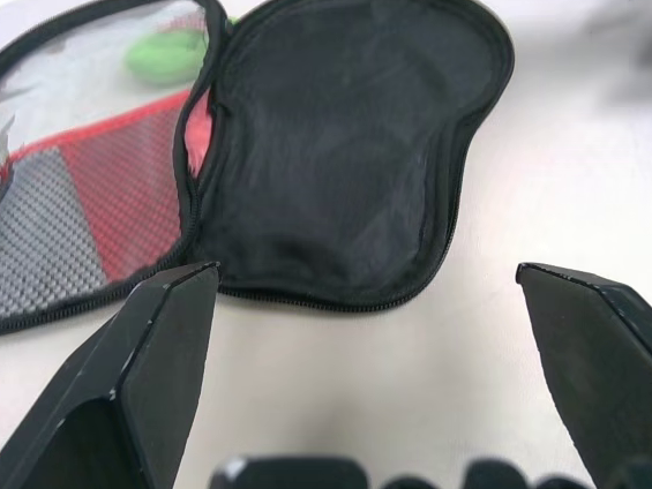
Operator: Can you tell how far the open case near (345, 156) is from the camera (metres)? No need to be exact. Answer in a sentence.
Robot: From the lens, the open case near (345, 156) is about 0.23 metres away.
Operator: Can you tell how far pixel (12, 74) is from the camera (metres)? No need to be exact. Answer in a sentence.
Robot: From the lens, pixel (12, 74) is about 0.31 metres away.
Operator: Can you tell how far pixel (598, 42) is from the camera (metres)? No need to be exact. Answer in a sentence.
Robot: From the lens, pixel (598, 42) is about 0.27 metres away.
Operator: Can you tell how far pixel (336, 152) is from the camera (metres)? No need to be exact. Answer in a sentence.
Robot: From the lens, pixel (336, 152) is about 0.23 metres away.
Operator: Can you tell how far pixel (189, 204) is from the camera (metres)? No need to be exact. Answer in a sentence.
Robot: From the lens, pixel (189, 204) is about 0.21 metres away.
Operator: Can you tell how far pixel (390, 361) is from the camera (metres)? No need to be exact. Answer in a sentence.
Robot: From the lens, pixel (390, 361) is about 0.17 metres away.
